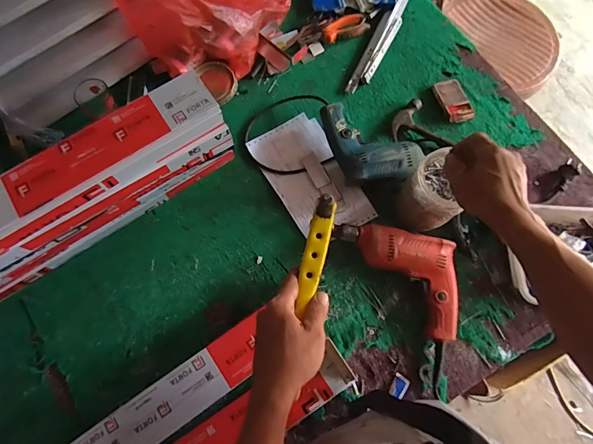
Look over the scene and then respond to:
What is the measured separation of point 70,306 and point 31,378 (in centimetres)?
12.2

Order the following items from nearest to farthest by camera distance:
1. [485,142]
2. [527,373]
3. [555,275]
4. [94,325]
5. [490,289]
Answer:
[555,275], [485,142], [94,325], [490,289], [527,373]

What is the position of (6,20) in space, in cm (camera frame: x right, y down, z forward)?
(-51.2, -35.5, 61.0)

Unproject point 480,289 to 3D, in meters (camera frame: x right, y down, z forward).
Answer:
(0.316, 0.116, 0.702)

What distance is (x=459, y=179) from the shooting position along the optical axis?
515 mm

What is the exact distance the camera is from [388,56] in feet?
2.700

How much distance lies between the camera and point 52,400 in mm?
598

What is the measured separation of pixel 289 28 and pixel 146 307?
65.9cm

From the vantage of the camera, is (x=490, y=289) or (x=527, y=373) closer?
(x=490, y=289)

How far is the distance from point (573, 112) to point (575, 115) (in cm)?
1.5

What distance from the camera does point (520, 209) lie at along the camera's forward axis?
0.471 metres

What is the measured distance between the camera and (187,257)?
0.677 meters

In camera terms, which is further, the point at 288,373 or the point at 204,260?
the point at 204,260

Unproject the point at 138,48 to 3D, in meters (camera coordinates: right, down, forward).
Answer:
(-0.332, -0.364, 0.754)

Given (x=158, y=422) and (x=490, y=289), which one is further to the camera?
(x=490, y=289)

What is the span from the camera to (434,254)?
659 millimetres

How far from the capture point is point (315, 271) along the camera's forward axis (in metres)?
0.460

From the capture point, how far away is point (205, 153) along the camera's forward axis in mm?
618

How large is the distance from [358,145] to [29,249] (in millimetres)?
569

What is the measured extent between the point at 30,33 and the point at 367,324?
0.802m

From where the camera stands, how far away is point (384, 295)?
0.685 metres

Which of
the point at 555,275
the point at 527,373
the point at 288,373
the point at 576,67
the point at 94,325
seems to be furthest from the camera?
the point at 576,67

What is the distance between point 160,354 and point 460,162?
0.554 m
